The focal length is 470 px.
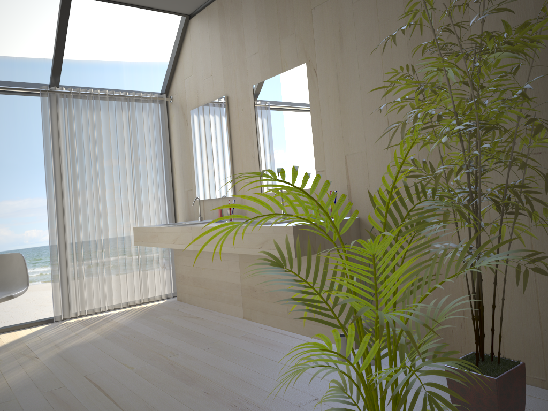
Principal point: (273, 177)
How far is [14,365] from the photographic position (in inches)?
120

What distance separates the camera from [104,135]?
453 cm

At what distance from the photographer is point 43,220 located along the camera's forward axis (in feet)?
43.8

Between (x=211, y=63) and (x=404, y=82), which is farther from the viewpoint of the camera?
(x=211, y=63)

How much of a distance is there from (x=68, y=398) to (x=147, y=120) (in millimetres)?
2918

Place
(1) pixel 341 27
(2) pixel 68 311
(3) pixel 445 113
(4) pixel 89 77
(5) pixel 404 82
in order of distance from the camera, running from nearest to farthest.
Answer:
1. (3) pixel 445 113
2. (5) pixel 404 82
3. (1) pixel 341 27
4. (2) pixel 68 311
5. (4) pixel 89 77

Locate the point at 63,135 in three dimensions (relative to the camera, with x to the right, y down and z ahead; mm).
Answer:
(-1899, -374, 4282)

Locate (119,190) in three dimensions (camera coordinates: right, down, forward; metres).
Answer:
(-1.48, 0.13, 4.53)

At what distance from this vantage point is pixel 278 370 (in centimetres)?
257

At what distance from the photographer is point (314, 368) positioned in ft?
8.39

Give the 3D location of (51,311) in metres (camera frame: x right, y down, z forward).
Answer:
(-6.24, 3.77, 13.27)

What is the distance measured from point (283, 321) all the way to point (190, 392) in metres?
1.09

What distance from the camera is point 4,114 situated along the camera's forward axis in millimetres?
13123

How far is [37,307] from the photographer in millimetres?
13135

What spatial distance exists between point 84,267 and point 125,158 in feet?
3.55

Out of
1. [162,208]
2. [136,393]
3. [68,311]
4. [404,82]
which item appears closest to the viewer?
[136,393]

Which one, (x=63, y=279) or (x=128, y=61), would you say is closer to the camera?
(x=63, y=279)

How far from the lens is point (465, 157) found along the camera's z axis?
1.72m

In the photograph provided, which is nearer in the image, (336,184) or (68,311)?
(336,184)

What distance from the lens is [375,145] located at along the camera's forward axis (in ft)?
9.17

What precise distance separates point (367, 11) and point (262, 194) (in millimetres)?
1926

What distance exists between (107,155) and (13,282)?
1380 mm

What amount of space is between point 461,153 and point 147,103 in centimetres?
367
